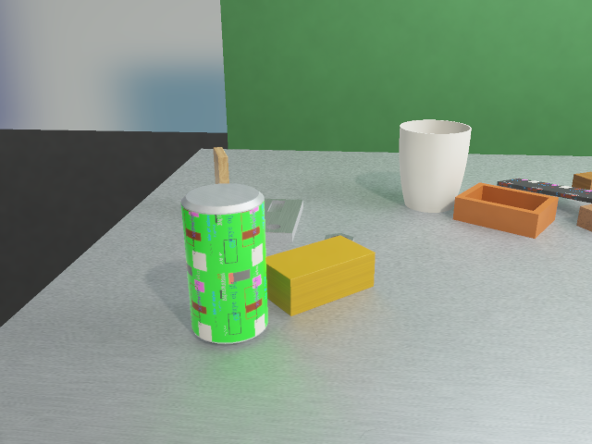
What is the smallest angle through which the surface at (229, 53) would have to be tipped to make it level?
90°.

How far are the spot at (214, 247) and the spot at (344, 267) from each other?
15 cm.

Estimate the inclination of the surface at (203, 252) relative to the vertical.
0°.

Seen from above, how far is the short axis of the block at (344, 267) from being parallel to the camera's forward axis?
35°.

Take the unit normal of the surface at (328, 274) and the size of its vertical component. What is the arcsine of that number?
0°.

